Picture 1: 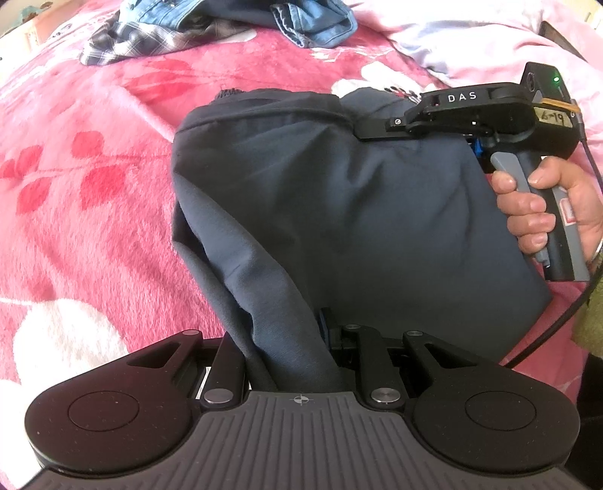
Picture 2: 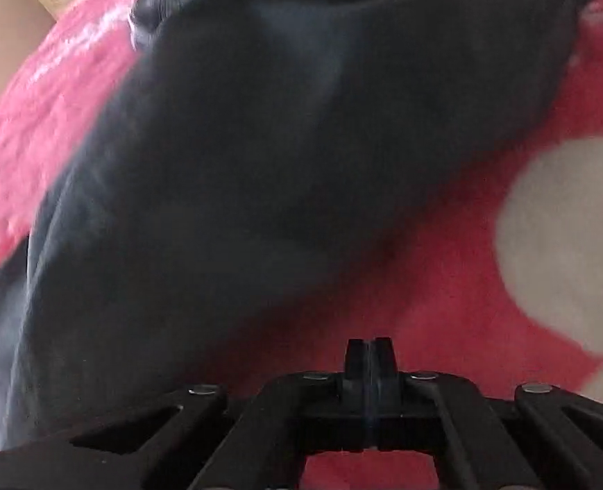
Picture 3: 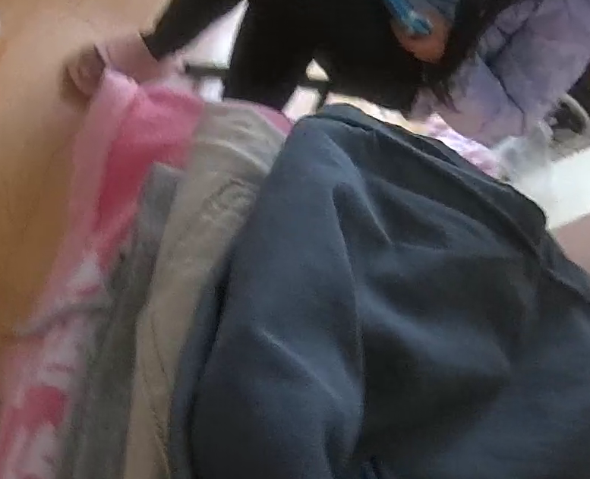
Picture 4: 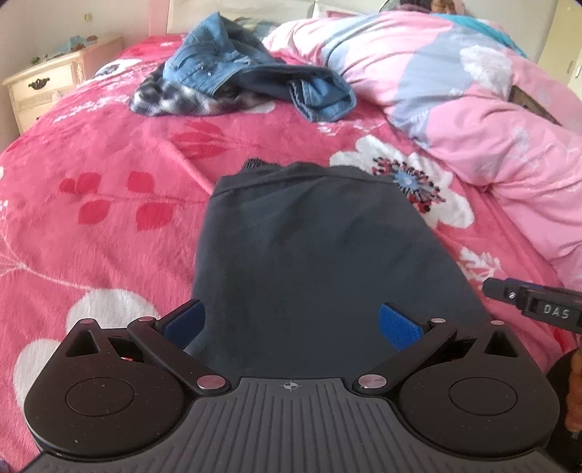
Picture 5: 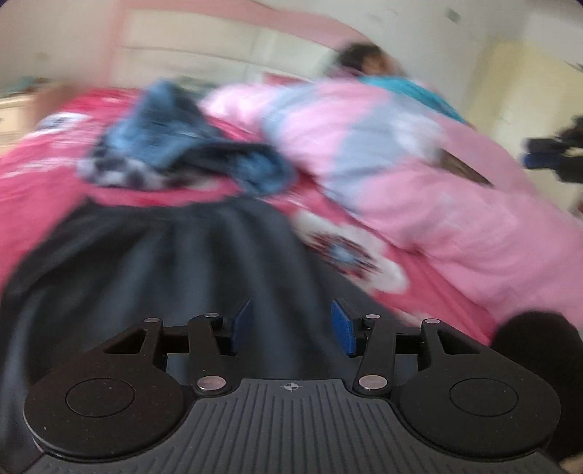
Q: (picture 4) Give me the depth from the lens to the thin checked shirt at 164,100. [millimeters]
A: 408 mm.
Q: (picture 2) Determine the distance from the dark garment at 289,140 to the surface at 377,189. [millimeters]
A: 36 mm.
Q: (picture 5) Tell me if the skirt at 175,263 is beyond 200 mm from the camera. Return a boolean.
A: True
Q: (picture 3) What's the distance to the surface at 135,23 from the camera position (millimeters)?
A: 1000 mm.
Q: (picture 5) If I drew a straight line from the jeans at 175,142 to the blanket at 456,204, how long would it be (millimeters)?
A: 524 mm.
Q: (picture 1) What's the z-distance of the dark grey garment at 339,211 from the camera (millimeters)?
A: 167 mm.
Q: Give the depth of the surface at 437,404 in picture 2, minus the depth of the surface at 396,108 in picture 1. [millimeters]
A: -117 mm.
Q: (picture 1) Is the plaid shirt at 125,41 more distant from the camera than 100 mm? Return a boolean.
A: True
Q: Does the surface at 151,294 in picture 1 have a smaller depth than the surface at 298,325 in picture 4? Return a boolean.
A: True
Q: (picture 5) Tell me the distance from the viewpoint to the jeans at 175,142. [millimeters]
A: 460 mm.
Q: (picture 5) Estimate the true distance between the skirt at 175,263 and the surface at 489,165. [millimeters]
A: 648 mm.
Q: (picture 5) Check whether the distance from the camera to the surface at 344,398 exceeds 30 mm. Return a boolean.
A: True
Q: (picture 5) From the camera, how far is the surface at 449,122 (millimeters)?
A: 515 mm.
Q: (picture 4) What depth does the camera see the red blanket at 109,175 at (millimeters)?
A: 305 mm.
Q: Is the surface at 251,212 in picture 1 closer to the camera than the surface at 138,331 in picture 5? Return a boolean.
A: False
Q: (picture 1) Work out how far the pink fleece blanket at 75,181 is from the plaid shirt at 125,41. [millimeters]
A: 260 mm.
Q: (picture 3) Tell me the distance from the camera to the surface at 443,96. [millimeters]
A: 802 mm.
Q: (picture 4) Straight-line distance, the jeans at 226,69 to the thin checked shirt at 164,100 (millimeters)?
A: 127 mm.
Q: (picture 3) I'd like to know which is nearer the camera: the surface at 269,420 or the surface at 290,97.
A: The surface at 269,420.
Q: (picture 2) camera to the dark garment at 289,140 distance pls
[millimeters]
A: 175 mm.
